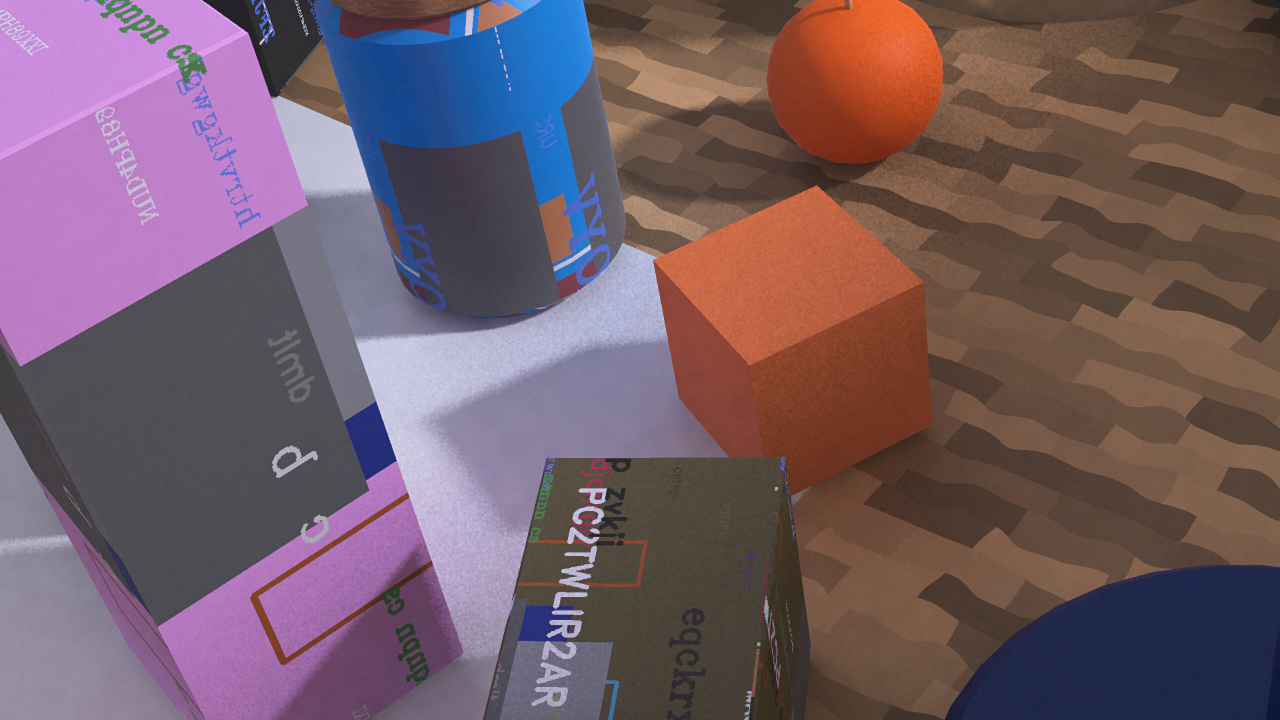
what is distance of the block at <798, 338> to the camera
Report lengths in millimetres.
474mm.
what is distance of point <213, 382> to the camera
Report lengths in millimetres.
386mm.
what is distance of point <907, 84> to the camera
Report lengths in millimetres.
585mm.
